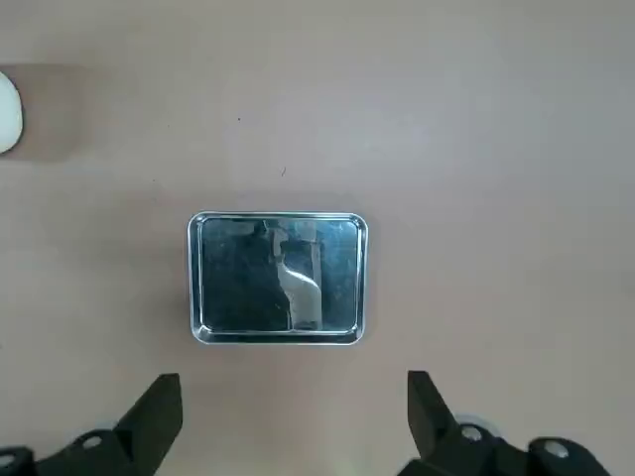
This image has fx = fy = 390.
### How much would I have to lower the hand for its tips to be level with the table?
~431 mm

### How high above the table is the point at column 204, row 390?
~0 mm

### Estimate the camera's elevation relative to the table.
~577 mm

